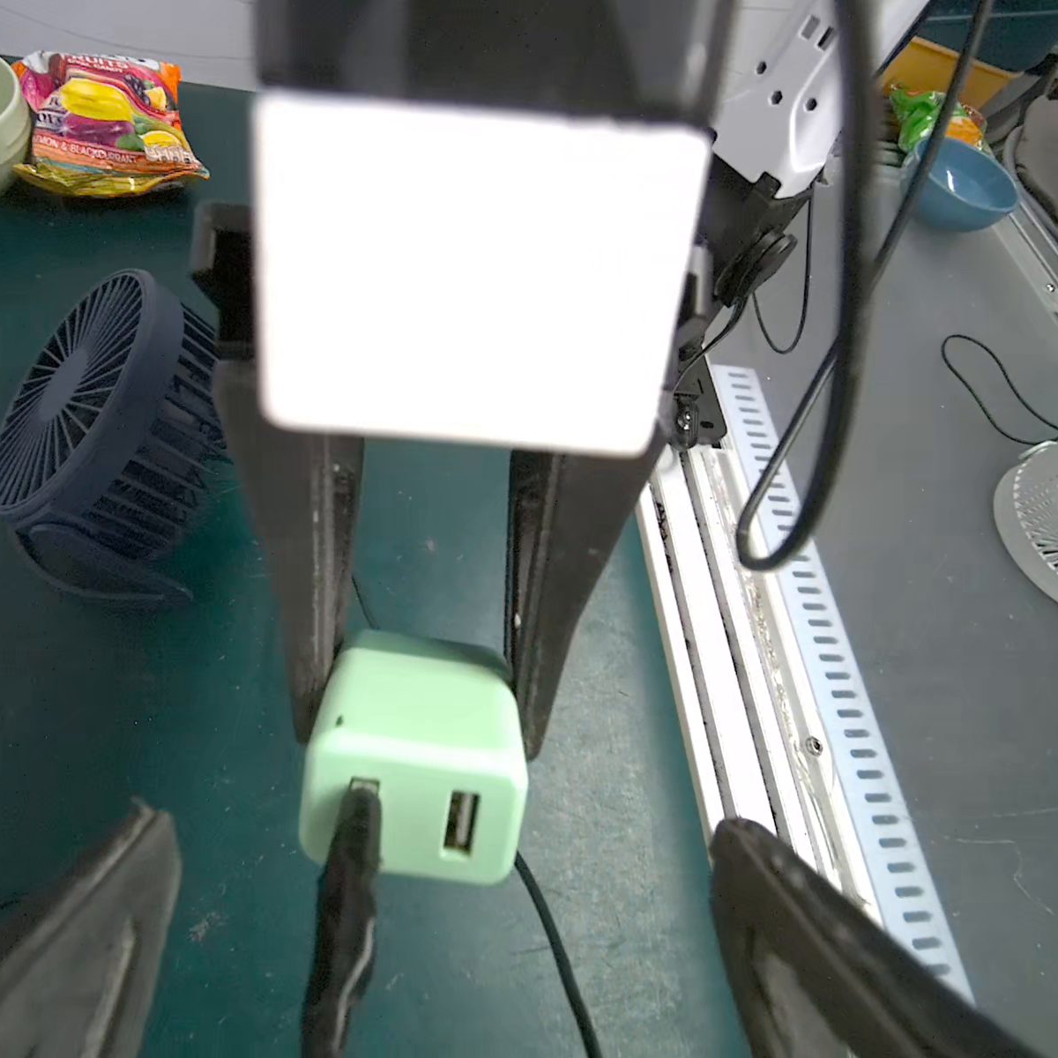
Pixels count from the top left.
### To reach the plug at pixel (413, 760), does the dark blue fan at pixel (100, 430) need to go left or right, judging by the image?
right

### Is the plug at pixel (413, 760) a place that the dark blue fan at pixel (100, 430) reaches by moving closer to the camera or farther from the camera?
closer

### The dark blue fan at pixel (100, 430) won't move. To reach it, does the plug at pixel (413, 760) go up or down in the image?
up

